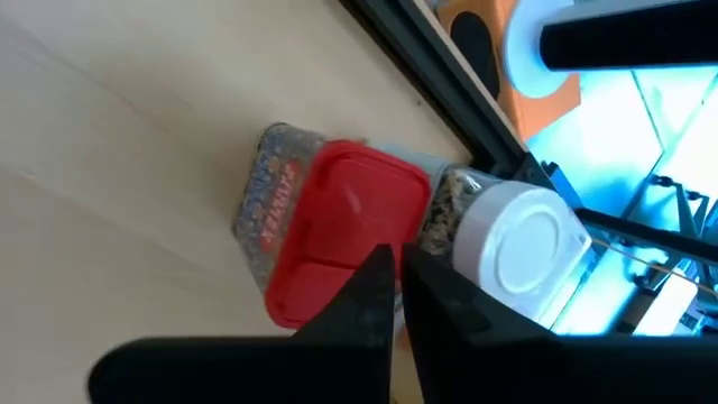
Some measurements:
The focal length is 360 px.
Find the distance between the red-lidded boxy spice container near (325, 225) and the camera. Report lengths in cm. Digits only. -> 11.9
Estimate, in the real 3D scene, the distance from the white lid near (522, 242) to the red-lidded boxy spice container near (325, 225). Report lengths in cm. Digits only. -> 6.7
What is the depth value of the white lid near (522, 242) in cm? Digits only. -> 12.5
